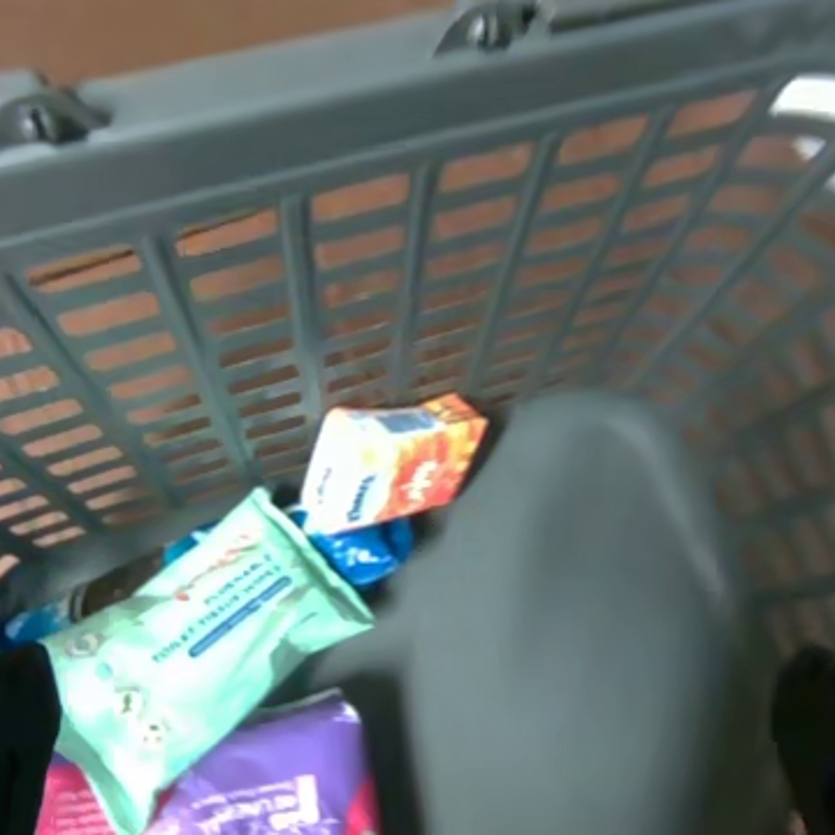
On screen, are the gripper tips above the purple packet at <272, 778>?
Yes.
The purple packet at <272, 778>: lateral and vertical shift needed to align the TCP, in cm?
Jog 5.2cm left and 17.5cm down.
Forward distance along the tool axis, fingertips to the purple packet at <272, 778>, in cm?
The purple packet at <272, 778>: 12.5cm.
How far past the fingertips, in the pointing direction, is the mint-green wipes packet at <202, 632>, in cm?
The mint-green wipes packet at <202, 632>: 15.6cm.
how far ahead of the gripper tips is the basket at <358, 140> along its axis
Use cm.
Close to 11.5cm.
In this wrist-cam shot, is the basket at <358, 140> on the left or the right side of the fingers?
Pretty sure it's left.
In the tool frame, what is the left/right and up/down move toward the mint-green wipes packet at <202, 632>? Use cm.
It's 8.1cm left and 13.2cm down.
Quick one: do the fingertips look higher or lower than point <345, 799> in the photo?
The fingertips are higher in the photo.
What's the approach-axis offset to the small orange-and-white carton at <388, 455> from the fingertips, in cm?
Looks like 20.5cm.
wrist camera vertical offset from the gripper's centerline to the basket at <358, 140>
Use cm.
Jog 5.3cm up.
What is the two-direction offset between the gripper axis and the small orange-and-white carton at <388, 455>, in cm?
Shift 0.9cm left and 8.0cm down.
